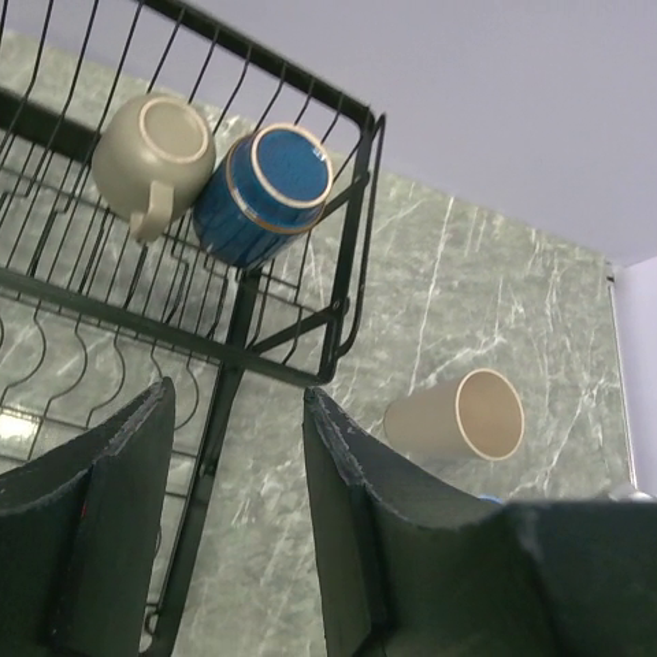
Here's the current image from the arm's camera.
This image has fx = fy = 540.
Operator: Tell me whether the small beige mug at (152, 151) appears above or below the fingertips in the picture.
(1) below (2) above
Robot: 2
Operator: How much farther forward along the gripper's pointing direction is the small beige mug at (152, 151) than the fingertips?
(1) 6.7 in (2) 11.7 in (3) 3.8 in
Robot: 1
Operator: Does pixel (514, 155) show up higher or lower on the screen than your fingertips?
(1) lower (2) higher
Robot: 2
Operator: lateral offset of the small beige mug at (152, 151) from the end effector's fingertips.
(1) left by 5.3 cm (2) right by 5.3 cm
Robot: 1
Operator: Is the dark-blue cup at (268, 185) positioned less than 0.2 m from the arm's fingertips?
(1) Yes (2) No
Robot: 1
